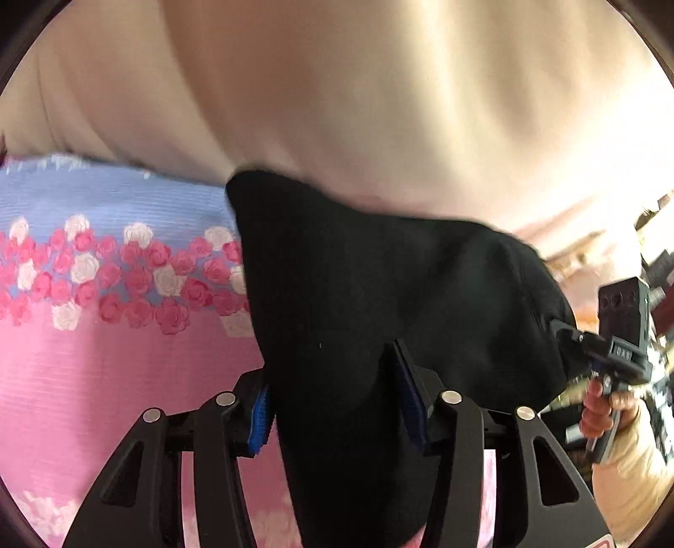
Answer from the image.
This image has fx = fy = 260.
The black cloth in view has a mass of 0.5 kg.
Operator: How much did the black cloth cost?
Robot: I can't tell the black cloth's price from the photo.
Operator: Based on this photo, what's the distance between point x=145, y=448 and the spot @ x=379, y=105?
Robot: 11.5 inches
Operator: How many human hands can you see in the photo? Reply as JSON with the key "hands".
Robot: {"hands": 1}
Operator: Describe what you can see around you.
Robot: A piece of black cloth hangs in the middle of the view, close to my gripper's jaws at the bottom. Behind it are a pink and blue fabric with a band of pink and white roses, and a large cream fabric across the top. At the right, a hand is holding a black device that reaches the edge of the black cloth.
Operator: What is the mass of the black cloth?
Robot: The black cloth has a mass of 0.5 kg.
